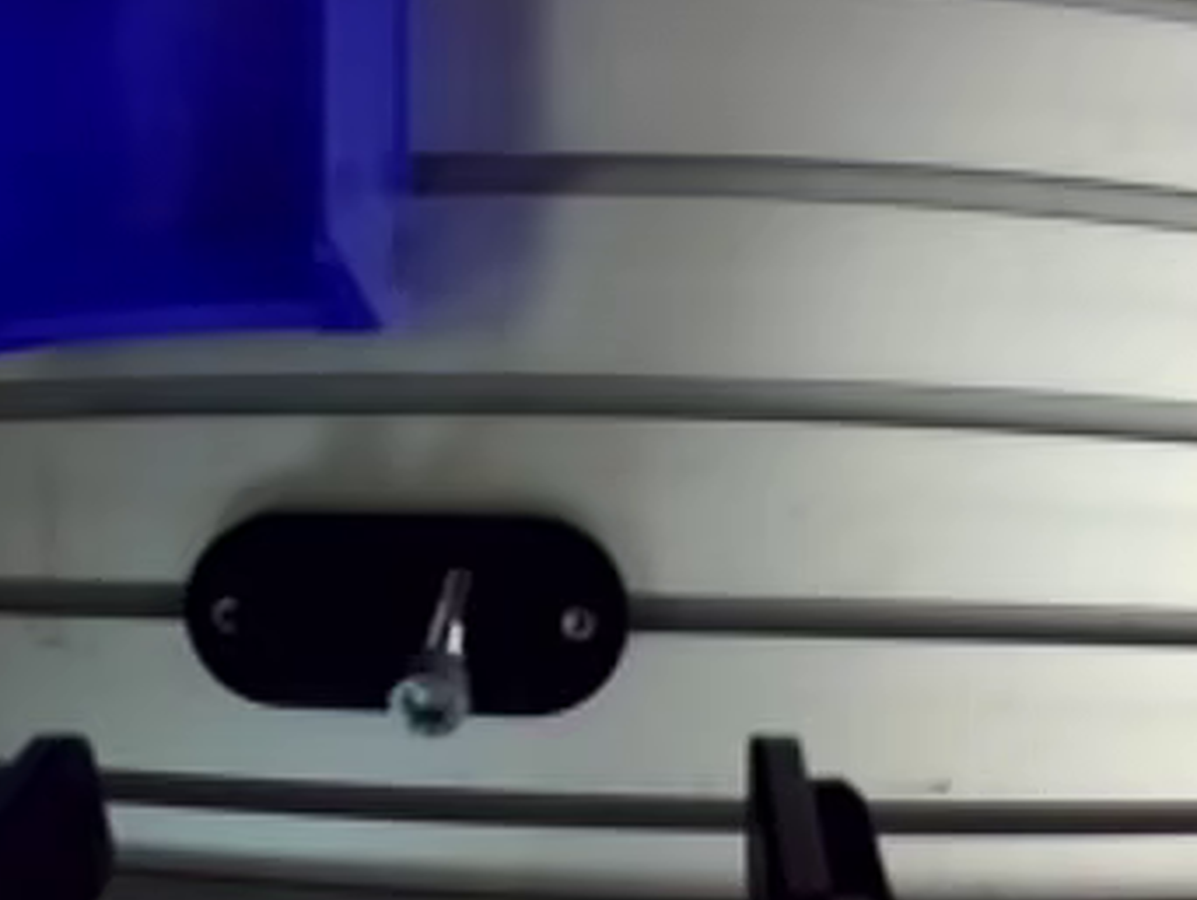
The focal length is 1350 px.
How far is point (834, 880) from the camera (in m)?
0.14
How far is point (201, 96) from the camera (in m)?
0.28
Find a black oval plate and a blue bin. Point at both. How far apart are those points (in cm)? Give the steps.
Black oval plate: at (316, 583), depth ≈ 29.8 cm
Blue bin: at (127, 148), depth ≈ 28.4 cm
Offset across the image ≈ 11.3 cm
Depth offset = 29.8 - 28.4 = 1.4 cm
Straight-line distance = √(offset across the image² + depth offset²) = √(11.3² + 1.4²) = 11.4 cm
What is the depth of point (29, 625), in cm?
31.5
